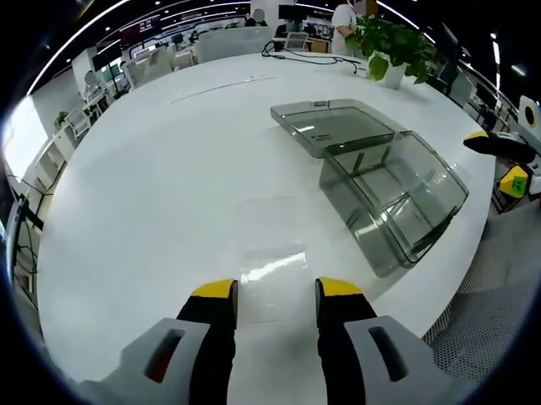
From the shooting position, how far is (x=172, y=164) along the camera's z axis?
0.201 metres

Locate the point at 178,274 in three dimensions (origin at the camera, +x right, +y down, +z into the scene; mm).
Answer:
(-81, 61, 125)

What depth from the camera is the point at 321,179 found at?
0.164m

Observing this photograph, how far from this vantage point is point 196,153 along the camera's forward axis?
21.1 centimetres

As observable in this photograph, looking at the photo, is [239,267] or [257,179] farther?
[257,179]

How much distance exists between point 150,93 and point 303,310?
0.773 meters

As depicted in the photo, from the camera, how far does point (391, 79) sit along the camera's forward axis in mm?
421

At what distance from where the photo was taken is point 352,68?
572mm

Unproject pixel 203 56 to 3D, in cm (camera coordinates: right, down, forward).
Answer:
(-40.9, -82.6, 70.0)

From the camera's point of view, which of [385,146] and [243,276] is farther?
[385,146]

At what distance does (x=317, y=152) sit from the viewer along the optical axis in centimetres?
15.4

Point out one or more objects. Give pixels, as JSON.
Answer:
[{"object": "loose clear divider", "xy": [272, 263]}]

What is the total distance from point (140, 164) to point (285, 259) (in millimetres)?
243

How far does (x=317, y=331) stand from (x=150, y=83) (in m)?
1.081

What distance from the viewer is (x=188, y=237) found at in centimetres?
14.5

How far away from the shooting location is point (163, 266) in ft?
0.420

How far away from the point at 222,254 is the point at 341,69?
764 mm

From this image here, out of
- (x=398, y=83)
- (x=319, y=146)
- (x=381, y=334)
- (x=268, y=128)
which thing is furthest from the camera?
(x=398, y=83)
